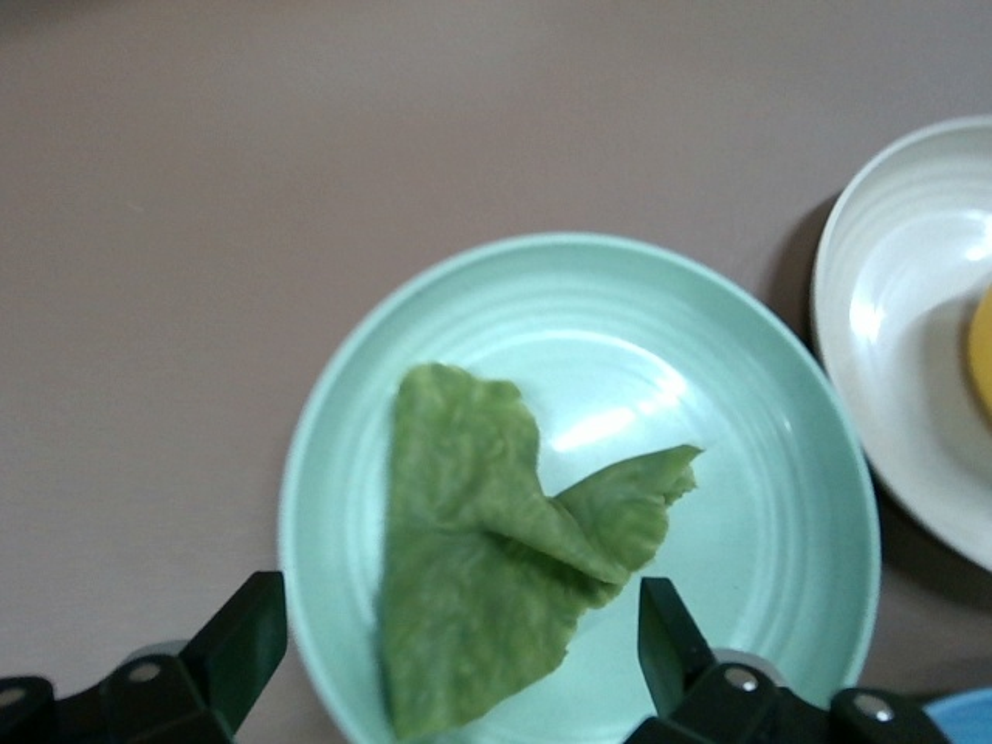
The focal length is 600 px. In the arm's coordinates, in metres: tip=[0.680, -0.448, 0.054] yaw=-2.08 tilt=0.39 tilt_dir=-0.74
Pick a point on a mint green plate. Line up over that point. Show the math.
Mint green plate: at (636, 352)
Going straight down, the gripper lands at: (460, 598)
Gap right in the image ≈ 0.068 m
Gap up in the image ≈ 0.088 m
Image right, in the arm's axes = (cos(yaw), sin(yaw)) = (cos(-2.08), sin(-2.08)) = (-0.487, -0.873)
Image up, in the arm's axes = (-sin(yaw), cos(yaw)) = (0.873, -0.487)
Move = gap right · image right + gap up · image up = 0.068 · (-0.487, -0.873) + 0.088 · (0.873, -0.487) = (0.044, -0.102) m
Target = tip + move = (0.680, -0.448) + (0.044, -0.102) = (0.724, -0.550) m
Length of the move = √(0.044² + (-0.102)²) = 0.111 m
Lined up before the move (within 0.02 m)? 0.111 ≥ 0.02, so no
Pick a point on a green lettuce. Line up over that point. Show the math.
Green lettuce: at (498, 564)
Going straight down, the gripper lands at: (460, 598)
Gap right in the image ≈ 0.013 m
Gap up in the image ≈ 0.010 m
Image right, in the arm's axes = (cos(yaw), sin(yaw)) = (cos(-2.08), sin(-2.08)) = (-0.487, -0.873)
Image up, in the arm's axes = (-sin(yaw), cos(yaw)) = (0.873, -0.487)
Move = gap right · image right + gap up · image up = 0.013 · (-0.487, -0.873) + 0.010 · (0.873, -0.487) = (0.002, -0.016) m
Target = tip + move = (0.680, -0.448) + (0.002, -0.016) = (0.682, -0.464) m
Length of the move = √(0.002² + (-0.016)²) = 0.016 m
Lined up before the move (within 0.02 m)? 0.016 < 0.02, so yes
